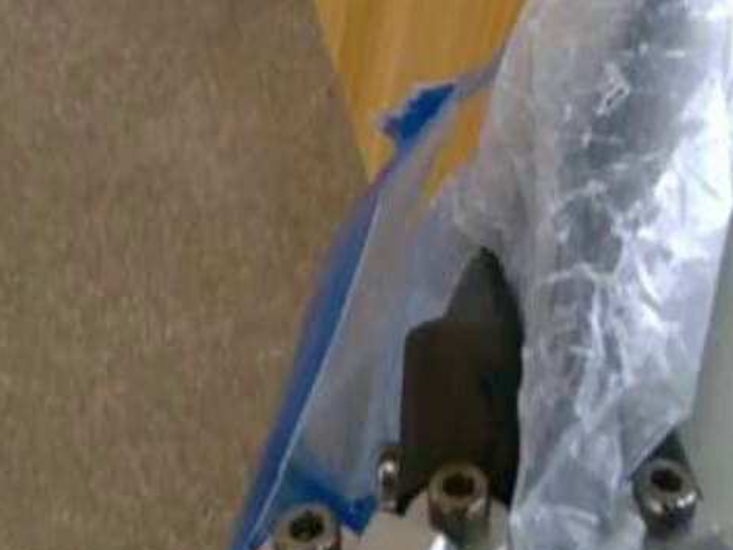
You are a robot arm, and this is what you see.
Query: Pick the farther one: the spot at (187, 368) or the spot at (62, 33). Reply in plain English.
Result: Of the spot at (187, 368) and the spot at (62, 33), the more distant from the viewpoint is the spot at (62, 33).
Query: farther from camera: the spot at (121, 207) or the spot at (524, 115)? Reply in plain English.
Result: Between the spot at (121, 207) and the spot at (524, 115), the one lying at greater depth is the spot at (121, 207).
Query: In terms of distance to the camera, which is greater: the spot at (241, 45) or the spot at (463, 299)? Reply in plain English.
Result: Between the spot at (241, 45) and the spot at (463, 299), the object deeper in the scene is the spot at (241, 45).
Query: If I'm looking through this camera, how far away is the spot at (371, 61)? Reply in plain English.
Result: Along the camera's viewing axis, the spot at (371, 61) is 500 mm out.
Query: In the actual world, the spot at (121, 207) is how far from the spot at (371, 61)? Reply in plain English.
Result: The vector from the spot at (121, 207) to the spot at (371, 61) has a length of 171 mm.
